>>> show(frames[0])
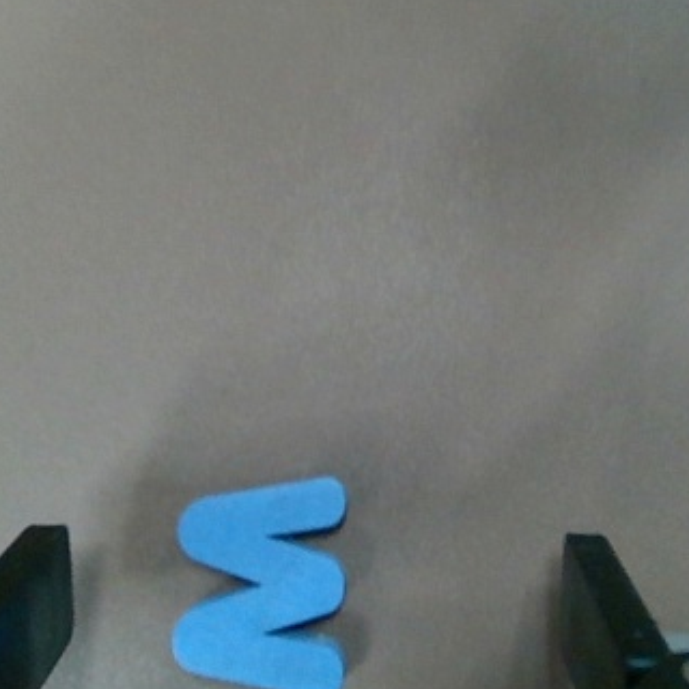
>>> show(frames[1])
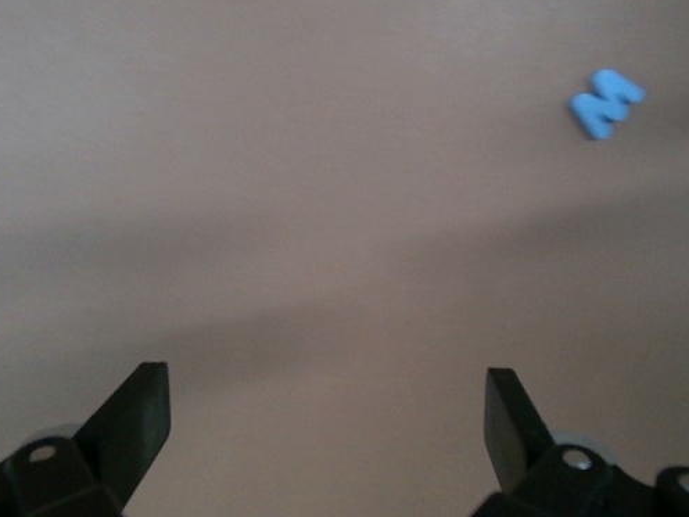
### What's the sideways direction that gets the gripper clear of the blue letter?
left

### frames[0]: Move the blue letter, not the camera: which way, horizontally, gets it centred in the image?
right

